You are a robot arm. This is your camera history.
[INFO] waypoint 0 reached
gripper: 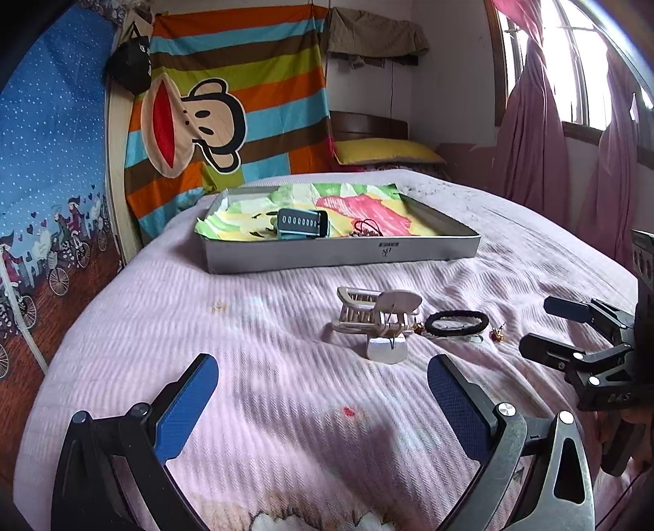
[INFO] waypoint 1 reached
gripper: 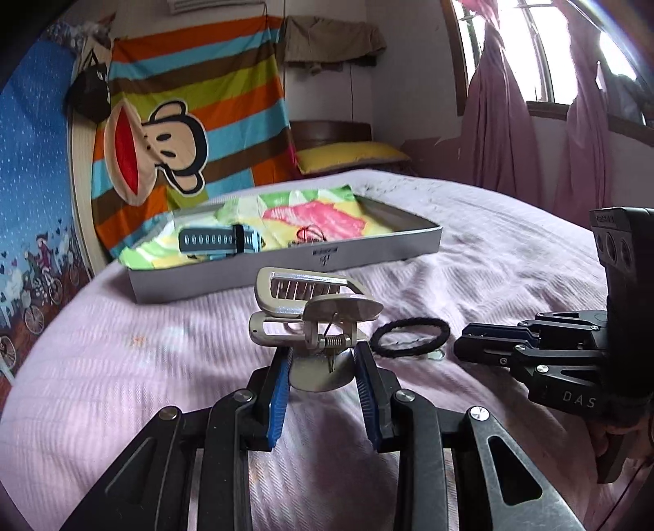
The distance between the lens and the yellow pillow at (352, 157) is 123.1cm.
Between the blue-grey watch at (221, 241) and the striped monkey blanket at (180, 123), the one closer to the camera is the blue-grey watch.
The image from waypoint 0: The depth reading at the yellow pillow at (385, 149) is 123.2cm.
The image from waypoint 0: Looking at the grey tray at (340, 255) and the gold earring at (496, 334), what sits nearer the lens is the gold earring.
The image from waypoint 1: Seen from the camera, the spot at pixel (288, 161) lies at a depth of 131.9cm.
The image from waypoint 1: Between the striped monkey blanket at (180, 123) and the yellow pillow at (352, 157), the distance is 107.8cm.
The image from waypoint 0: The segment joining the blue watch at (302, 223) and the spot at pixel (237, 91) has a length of 162.0cm.
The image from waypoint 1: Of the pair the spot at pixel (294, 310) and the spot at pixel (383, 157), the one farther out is the spot at pixel (383, 157).
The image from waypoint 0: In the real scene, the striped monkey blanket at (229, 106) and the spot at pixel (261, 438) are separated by 169.7cm, point to point.
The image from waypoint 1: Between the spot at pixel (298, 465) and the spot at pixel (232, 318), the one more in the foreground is the spot at pixel (298, 465).
